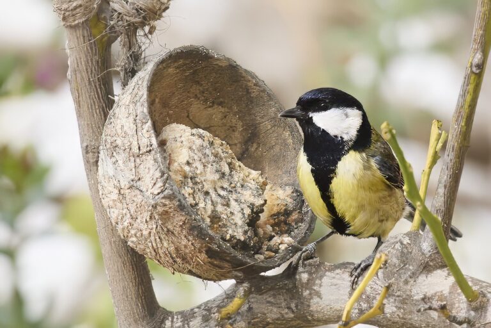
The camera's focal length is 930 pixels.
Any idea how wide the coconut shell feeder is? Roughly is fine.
Around 11cm
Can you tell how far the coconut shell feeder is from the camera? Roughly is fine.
Around 44cm
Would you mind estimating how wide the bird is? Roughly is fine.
Around 5cm
